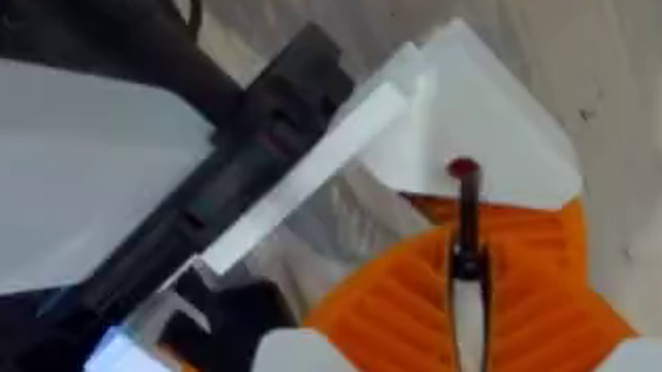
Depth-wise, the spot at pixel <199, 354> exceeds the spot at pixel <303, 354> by 10.1 cm.
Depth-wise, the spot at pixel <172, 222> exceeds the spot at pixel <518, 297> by 3.6 cm.
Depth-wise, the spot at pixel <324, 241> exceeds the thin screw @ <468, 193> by 23.7 cm.
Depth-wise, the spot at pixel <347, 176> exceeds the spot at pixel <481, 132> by 21.4 cm.
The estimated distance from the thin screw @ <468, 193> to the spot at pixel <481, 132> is 1.6 cm.
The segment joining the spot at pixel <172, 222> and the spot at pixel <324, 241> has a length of 23.0 cm.
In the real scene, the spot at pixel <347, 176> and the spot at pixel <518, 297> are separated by 24.5 cm, point to point.
